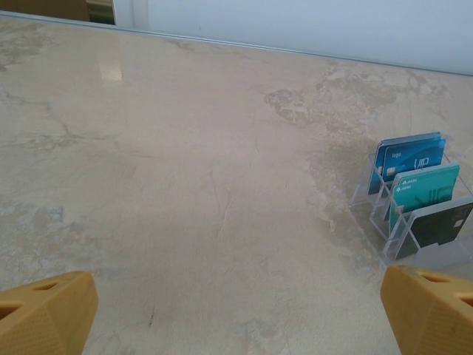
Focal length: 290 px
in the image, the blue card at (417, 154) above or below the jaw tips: above
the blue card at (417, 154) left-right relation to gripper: right
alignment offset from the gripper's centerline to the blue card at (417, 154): right 19.2 cm / down 4.1 cm
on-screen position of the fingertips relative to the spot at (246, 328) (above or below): above
